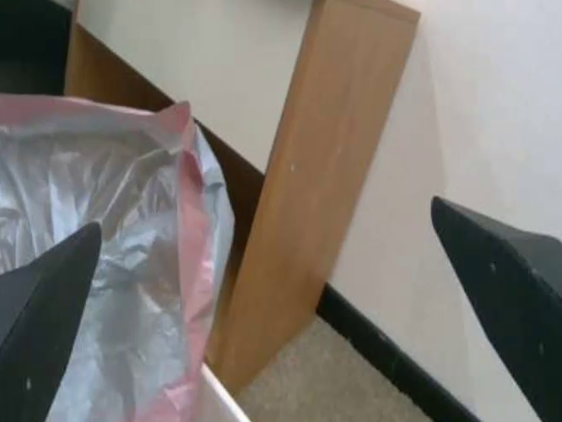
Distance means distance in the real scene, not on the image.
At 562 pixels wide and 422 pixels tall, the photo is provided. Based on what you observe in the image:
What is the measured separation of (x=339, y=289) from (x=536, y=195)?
1.073ft

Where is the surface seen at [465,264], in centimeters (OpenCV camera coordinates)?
(4.7, 1.0, 11.3)

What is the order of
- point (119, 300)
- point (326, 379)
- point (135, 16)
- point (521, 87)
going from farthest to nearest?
point (326, 379) > point (521, 87) > point (135, 16) > point (119, 300)

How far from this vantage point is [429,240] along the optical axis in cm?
68.8

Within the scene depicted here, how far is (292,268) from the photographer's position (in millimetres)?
593

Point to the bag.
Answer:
[40,240]

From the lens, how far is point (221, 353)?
20.50 inches

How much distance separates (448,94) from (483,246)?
1.924 feet

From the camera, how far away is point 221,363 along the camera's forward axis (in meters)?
0.523

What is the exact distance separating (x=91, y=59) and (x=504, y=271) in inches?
25.51

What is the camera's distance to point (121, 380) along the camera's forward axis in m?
0.208

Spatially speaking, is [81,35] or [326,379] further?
[326,379]

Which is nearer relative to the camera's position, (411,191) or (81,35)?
(81,35)

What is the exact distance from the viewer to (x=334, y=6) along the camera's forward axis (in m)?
0.391

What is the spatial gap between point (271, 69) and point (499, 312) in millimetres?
341

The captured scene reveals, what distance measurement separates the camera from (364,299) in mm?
763

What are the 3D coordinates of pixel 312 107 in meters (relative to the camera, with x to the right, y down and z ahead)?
(0.032, -0.082, 0.437)

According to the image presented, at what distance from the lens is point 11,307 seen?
3.13 inches
